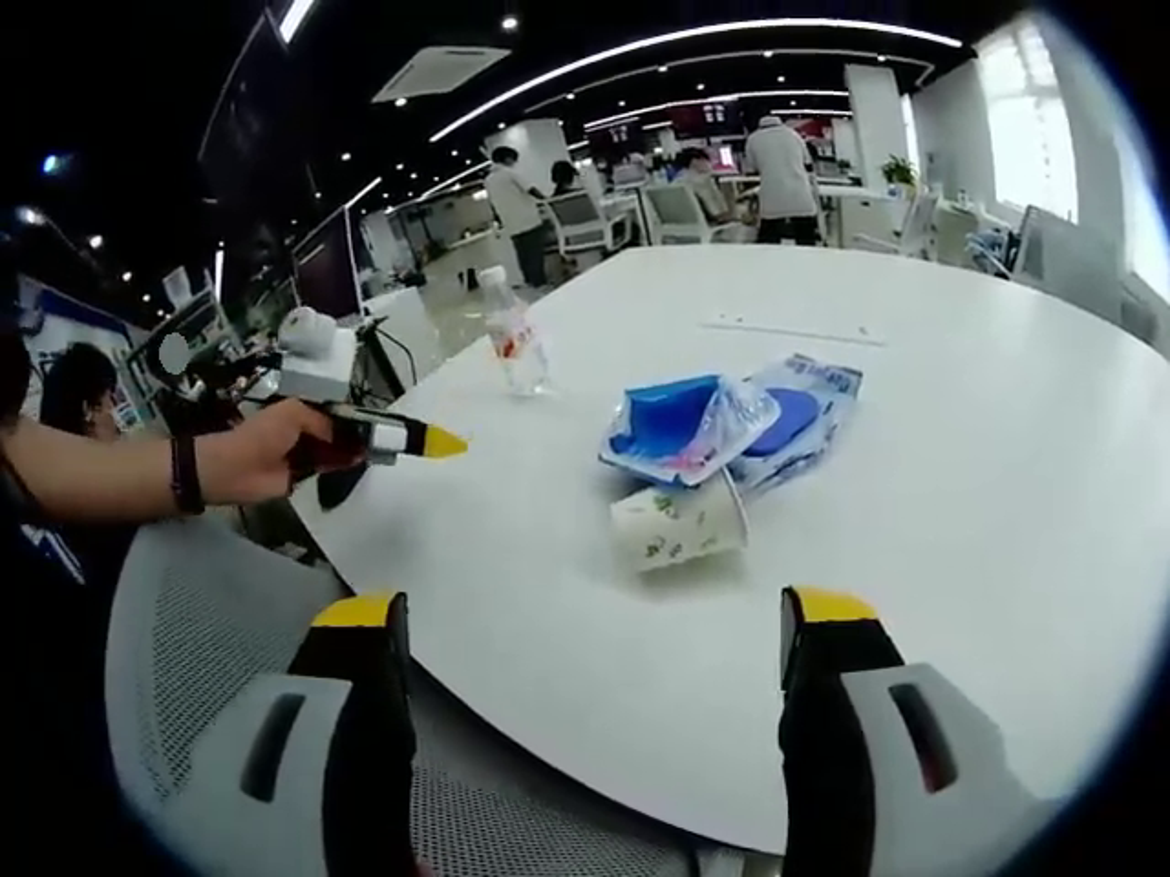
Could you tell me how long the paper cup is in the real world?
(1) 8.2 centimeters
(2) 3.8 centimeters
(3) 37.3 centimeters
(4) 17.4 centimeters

(1) 8.2 centimeters

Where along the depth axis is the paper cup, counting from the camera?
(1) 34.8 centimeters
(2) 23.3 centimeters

(2) 23.3 centimeters

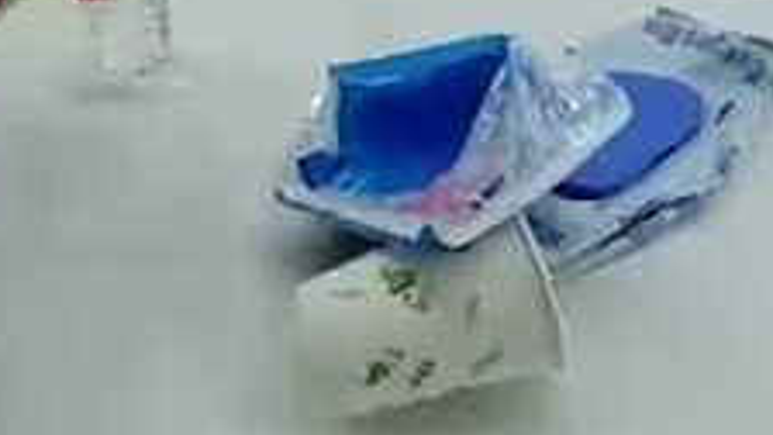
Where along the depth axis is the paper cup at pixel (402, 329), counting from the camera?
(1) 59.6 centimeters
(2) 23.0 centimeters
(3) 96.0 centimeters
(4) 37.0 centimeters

(2) 23.0 centimeters

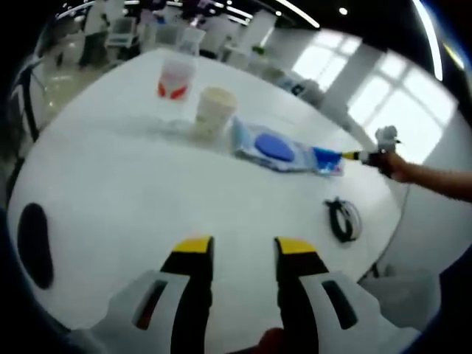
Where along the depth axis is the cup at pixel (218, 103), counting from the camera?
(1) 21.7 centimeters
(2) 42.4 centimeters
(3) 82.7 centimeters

(1) 21.7 centimeters

